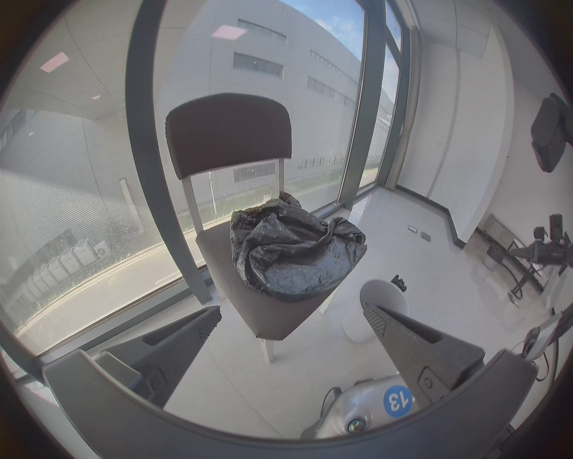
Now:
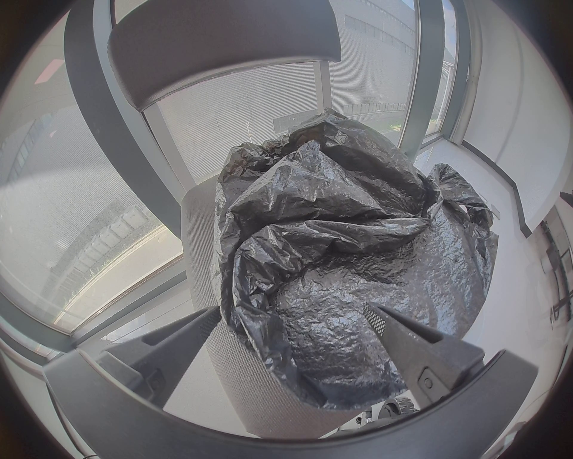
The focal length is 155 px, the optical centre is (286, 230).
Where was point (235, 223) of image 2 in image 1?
[247, 245]
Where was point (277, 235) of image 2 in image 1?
[262, 249]
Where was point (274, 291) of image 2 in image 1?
[263, 269]
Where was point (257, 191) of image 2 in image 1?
[255, 234]
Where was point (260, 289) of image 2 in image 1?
[259, 267]
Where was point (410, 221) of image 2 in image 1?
[312, 243]
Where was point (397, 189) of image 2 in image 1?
[311, 232]
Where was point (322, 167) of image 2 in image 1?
[277, 225]
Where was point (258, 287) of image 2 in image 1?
[258, 267]
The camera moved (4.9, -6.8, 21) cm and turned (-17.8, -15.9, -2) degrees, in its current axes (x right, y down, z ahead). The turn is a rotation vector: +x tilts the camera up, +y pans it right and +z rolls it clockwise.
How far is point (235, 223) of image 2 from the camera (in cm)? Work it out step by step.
In image 1: (247, 245)
Lens distortion: small
Corrected for the turn = (247, 245) rotated by (17.8, 15.9, 2) degrees = (291, 196)
Parallax in x = 291 - 235 = 56 px
Pixels from centre = 291 - 286 = 5 px
Depth = (focal length · move right - pixels from centre · move ahead) / parallax = (155 · 4.9 - 5 · 21) / 56 = (759.5 - 105) / 56 = 654.5 / 56 = 11.7 cm
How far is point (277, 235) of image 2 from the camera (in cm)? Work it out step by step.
In image 1: (262, 249)
Lens distortion: small
Corrected for the turn = (262, 249) rotated by (17.8, 15.9, 2) degrees = (306, 200)
Parallax in y = 200 - 235 = -35 px
Pixels from centre = 200 - 230 = -30 px
Depth = (focal length · move down - pixels from centre · move ahead) / parallax = (155 · (-6.8) - (-30) · 21) / (-35) = (-1054 - (-630)) / (-35) = -424 / (-35) = 12.1 cm
